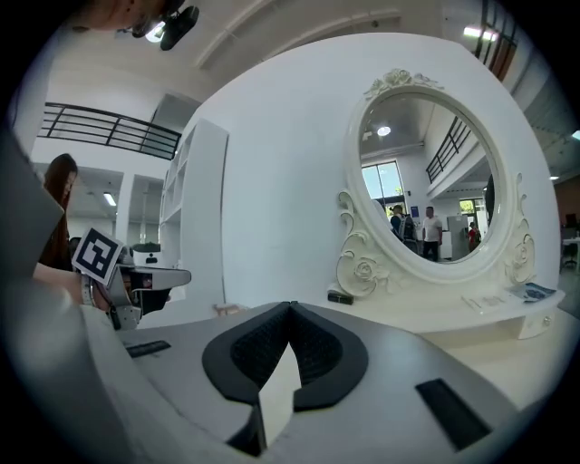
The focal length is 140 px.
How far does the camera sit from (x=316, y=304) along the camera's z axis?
453mm

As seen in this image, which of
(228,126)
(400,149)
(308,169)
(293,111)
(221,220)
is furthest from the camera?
(228,126)

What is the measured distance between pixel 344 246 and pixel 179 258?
1405mm

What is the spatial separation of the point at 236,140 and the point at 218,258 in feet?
2.616

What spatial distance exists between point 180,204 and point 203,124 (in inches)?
22.88

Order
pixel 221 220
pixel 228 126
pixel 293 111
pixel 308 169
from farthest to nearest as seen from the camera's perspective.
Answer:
pixel 228 126 → pixel 221 220 → pixel 293 111 → pixel 308 169

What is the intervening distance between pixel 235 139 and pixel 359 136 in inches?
33.22

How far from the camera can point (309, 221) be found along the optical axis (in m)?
0.494

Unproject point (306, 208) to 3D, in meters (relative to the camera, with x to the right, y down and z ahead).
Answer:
(0.060, -0.083, 0.501)

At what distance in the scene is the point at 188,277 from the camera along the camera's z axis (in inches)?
8.21

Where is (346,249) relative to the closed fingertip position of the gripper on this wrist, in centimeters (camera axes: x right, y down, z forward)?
(16.8, 0.0, 26.7)

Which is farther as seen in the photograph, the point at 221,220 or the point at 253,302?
the point at 221,220

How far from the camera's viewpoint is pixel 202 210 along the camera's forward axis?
28.42 inches

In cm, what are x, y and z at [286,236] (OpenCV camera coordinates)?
(-1.5, 2.3, 54.5)

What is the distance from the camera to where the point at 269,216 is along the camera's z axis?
59.9cm

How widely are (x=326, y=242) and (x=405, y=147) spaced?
0.395m

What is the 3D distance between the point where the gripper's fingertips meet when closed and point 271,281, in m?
0.504

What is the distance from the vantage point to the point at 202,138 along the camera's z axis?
0.709 m

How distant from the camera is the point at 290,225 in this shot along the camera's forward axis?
0.538 meters

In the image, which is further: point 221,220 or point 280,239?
point 221,220

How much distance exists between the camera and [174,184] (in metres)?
0.925

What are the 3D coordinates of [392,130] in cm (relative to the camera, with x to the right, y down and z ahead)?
(32.4, -32.1, 31.2)

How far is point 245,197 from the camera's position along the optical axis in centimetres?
70.2

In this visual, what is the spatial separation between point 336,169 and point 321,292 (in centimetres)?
43.3

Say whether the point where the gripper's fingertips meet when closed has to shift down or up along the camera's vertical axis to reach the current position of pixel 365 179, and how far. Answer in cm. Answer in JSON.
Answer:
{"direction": "up", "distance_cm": 20.2}

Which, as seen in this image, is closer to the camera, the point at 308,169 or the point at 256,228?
the point at 308,169

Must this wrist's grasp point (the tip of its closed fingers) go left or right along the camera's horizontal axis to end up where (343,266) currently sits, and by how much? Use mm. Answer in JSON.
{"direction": "right", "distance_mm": 159}
